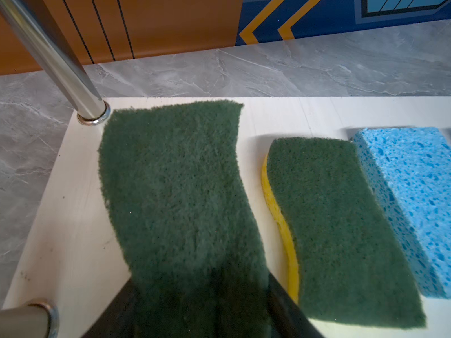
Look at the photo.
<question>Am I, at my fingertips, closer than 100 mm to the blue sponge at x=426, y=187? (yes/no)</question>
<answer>No</answer>
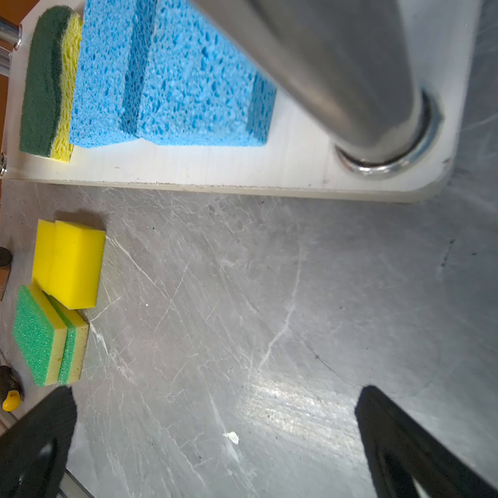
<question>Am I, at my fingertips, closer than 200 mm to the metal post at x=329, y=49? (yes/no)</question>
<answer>Yes</answer>
